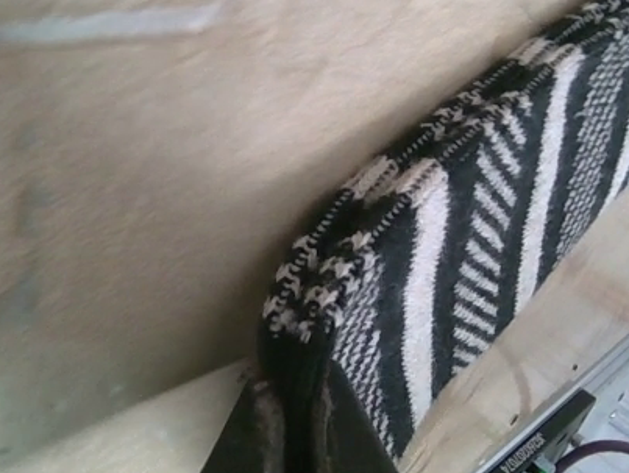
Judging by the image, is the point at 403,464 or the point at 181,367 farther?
the point at 403,464

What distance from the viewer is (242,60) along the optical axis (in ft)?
0.233

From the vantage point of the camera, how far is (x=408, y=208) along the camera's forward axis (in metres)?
0.095

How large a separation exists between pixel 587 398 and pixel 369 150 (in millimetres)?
371

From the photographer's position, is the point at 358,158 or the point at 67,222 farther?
the point at 358,158

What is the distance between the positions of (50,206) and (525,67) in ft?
0.282

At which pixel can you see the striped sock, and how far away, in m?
[542,169], 0.128 m

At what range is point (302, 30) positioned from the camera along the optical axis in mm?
75

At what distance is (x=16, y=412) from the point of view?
0.251ft

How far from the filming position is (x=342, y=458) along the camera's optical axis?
6.7 cm

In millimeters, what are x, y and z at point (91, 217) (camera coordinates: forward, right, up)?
(68, -25, 2)

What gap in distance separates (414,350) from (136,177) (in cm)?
7.7

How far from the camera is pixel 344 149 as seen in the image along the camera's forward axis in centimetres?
9.4

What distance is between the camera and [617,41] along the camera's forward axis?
0.395 ft

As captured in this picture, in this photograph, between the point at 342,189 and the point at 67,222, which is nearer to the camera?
the point at 67,222

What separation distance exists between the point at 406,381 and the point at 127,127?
0.090m

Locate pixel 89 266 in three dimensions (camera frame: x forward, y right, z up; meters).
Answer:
(0.072, -0.027, -0.004)

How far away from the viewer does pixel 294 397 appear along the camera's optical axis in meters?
0.082
